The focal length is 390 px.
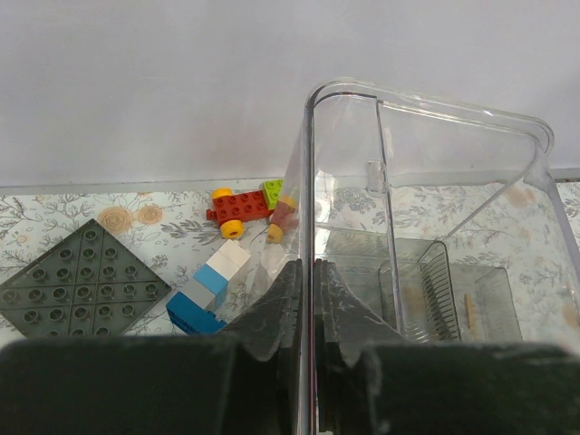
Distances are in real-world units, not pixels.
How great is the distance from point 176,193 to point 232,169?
0.260 feet

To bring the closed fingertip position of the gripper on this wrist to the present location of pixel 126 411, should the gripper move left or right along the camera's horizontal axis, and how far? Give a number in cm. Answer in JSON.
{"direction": "left", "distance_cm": 2.2}

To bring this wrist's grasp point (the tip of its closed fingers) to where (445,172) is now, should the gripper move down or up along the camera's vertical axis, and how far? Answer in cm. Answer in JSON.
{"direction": "up", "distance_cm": 4.9}

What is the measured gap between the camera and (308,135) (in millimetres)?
169

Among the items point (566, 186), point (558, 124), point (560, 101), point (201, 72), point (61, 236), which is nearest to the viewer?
point (201, 72)

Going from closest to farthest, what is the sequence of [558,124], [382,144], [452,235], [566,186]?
[382,144], [452,235], [558,124], [566,186]

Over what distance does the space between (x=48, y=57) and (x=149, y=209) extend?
0.20m

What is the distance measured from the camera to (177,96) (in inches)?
15.74

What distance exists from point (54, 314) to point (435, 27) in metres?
0.48

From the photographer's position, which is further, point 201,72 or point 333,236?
point 201,72

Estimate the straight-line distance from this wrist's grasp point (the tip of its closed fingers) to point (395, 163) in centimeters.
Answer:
10.5

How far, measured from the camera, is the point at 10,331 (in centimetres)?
41.2

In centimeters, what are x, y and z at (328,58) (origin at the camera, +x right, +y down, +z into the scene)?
(3.9, -15.7, 38.4)

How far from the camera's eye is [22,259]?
1.471ft

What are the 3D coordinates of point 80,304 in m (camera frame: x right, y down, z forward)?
(-0.222, 0.093, 0.429)

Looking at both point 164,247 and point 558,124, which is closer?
point 164,247

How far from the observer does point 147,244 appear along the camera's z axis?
0.48m

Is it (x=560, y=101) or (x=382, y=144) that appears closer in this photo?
(x=382, y=144)

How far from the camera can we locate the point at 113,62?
1.167ft

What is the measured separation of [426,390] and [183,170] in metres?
0.51

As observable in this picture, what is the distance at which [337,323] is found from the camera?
0.08 meters

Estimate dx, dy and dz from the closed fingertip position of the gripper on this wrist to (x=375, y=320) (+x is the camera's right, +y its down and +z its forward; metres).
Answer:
(0.010, 0.003, -0.063)

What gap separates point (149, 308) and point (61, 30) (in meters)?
0.28

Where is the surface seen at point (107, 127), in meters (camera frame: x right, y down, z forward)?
(-0.191, -0.095, 0.424)

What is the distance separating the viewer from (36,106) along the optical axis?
1.275 feet

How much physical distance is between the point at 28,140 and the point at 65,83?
0.331 ft

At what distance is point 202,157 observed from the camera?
0.49 m
